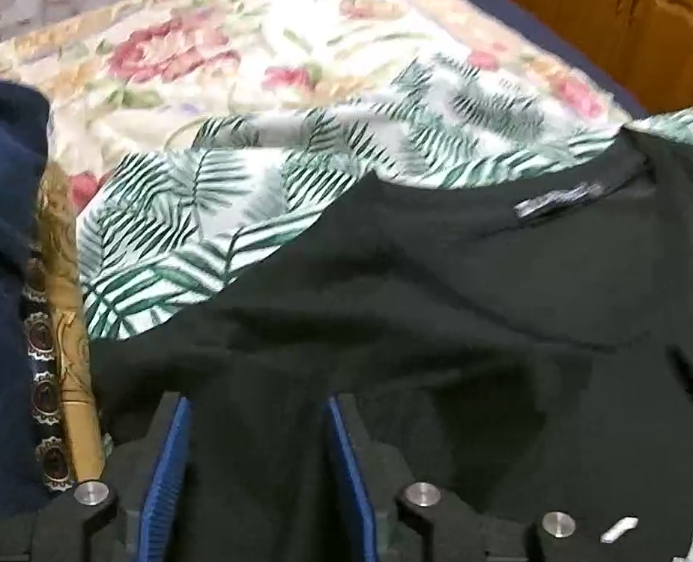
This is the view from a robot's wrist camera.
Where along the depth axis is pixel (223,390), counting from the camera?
approximately 133 millimetres

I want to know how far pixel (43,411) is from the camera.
approximately 99 millimetres

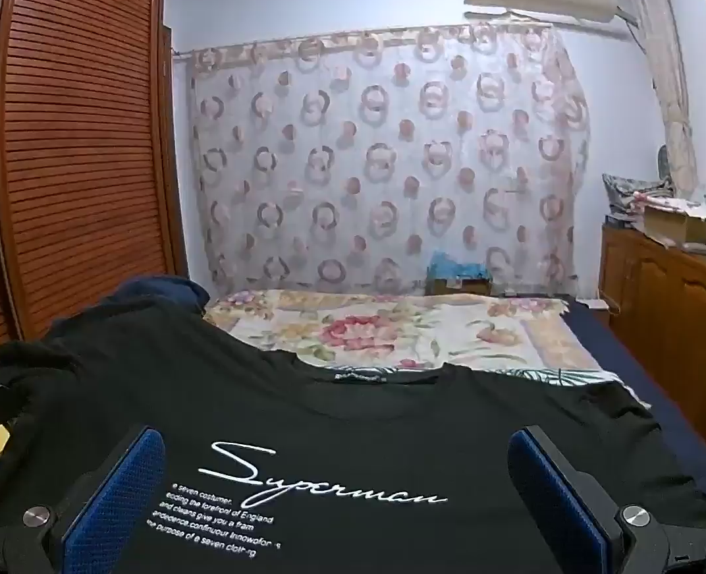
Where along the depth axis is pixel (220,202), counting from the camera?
approximately 2218 millimetres

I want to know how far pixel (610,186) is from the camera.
approximately 1843 millimetres

